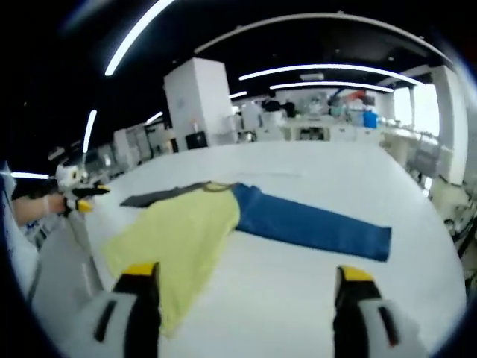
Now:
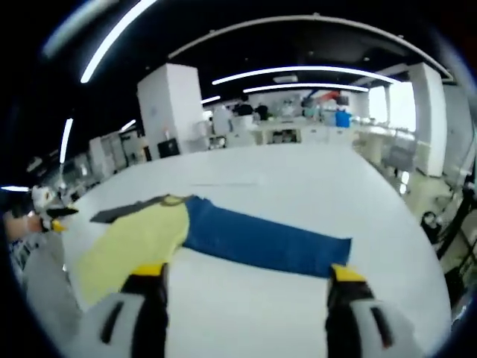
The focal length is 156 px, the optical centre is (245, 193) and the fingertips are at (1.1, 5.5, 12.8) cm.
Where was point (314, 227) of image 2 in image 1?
[358, 216]
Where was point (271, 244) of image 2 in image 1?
[324, 228]
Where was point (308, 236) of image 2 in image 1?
[356, 223]
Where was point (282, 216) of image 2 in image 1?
[329, 205]
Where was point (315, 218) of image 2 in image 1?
[358, 208]
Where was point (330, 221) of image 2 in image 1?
[371, 211]
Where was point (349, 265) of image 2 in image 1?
[389, 252]
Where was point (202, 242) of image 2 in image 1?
[257, 226]
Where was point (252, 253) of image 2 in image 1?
[307, 237]
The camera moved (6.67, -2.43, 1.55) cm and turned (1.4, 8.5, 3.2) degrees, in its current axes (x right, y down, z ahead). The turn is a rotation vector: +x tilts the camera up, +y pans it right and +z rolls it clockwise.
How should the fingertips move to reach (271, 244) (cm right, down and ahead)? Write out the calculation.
Same point in image 1: (324, 228)
Lens distortion: too large to triangulate
Depth by eye ~ 26.7 cm
Right of the camera ~ 4.7 cm
Down from the camera ~ 9.1 cm
Offset = (right, down, depth) - fingertips = (4.7, 9.1, 26.7) - (1.1, 5.5, 12.8) = (3.6, 3.6, 13.9) cm
Would closing now pinch that exact spot? no
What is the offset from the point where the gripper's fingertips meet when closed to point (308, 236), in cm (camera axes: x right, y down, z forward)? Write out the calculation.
Same point in image 1: (356, 223)
Lens distortion: too large to triangulate
Depth by eye ~ 26.6 cm
Right of the camera ~ 11.6 cm
Down from the camera ~ 8.0 cm
Offset = (right, down, depth) - fingertips = (11.6, 8.0, 26.6) - (1.1, 5.5, 12.8) = (10.5, 2.5, 13.8) cm
Would closing now pinch that exact spot? no
